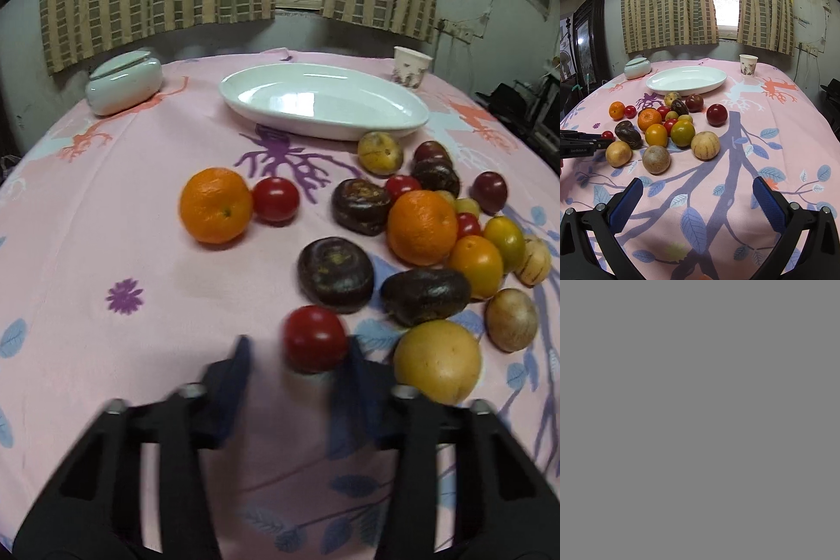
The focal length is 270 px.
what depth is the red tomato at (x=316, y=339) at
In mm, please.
108 mm
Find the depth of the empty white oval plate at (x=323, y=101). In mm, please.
279 mm
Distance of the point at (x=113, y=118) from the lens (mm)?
280 mm
